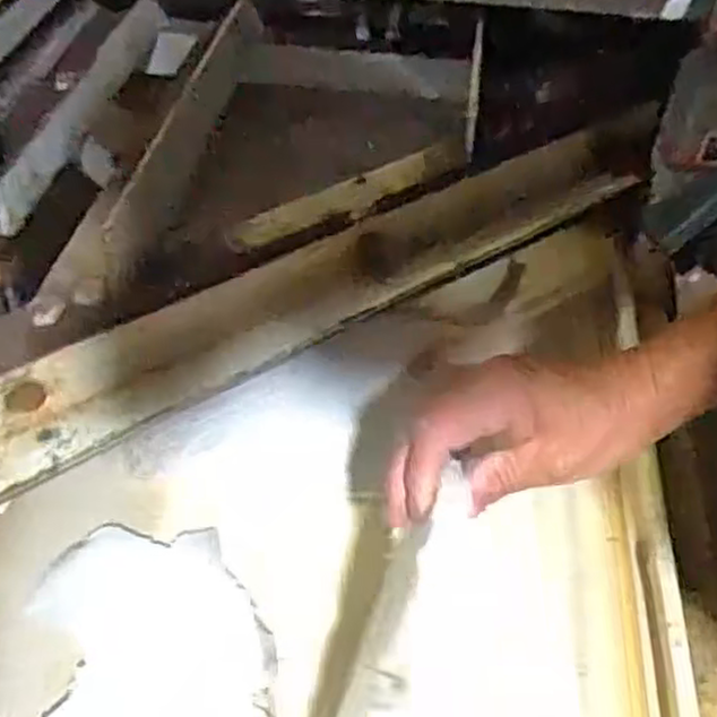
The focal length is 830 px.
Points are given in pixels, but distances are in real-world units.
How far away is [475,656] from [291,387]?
0.712ft

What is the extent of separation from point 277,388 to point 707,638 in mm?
301

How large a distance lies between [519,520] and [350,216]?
206mm

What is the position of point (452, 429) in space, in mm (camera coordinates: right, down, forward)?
(43, 32, 377)

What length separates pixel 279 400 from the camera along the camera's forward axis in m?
0.55

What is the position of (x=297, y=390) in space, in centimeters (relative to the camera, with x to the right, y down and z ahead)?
(-4.1, 2.2, 56.4)

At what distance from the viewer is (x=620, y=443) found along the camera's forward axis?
0.37 m

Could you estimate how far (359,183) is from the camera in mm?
541

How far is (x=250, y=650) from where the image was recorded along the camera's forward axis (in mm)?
437

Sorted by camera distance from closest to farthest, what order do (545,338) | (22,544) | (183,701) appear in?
(183,701) → (22,544) → (545,338)

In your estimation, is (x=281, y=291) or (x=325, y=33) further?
(x=325, y=33)

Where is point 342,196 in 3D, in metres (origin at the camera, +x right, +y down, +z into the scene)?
(-0.010, -0.101, 0.519)

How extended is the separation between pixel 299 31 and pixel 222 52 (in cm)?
6.8

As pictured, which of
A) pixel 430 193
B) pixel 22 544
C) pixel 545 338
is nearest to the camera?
pixel 22 544

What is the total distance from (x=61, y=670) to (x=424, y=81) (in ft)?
1.75

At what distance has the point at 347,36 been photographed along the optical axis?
668mm

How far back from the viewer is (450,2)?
60.9 centimetres

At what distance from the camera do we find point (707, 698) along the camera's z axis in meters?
0.46

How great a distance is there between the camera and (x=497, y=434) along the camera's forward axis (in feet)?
1.23

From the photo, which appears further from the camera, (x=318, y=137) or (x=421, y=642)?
(x=318, y=137)

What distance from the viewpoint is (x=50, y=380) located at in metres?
0.43

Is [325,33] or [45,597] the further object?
[325,33]

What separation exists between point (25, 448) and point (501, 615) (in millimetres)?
263
